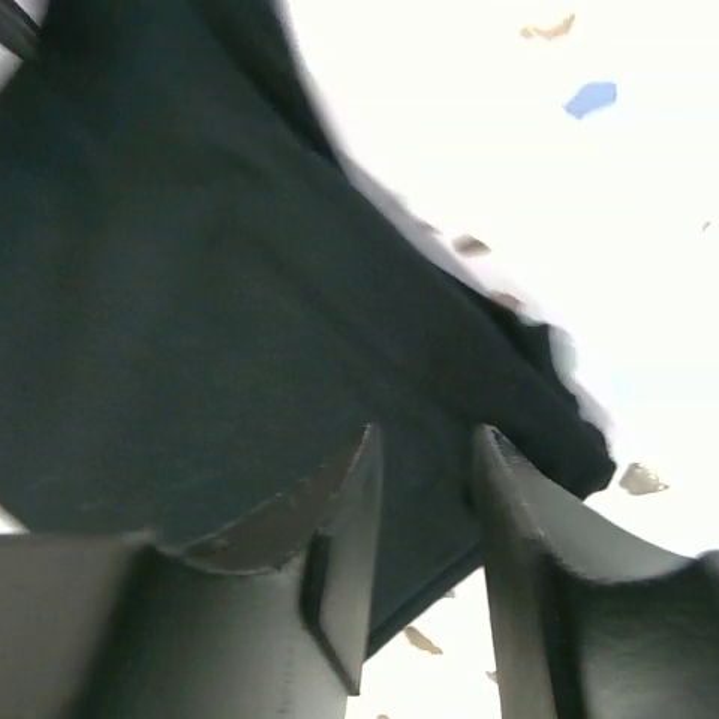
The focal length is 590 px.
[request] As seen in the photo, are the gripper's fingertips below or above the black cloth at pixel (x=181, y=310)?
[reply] The gripper's fingertips appear below the black cloth at pixel (x=181, y=310) in the photo.
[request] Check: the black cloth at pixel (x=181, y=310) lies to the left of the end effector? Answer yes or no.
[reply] Yes.
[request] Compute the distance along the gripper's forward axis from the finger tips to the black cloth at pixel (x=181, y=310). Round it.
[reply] 7 centimetres or so.
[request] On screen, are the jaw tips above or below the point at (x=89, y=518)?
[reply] The jaw tips appear above the point at (x=89, y=518) in the camera image.
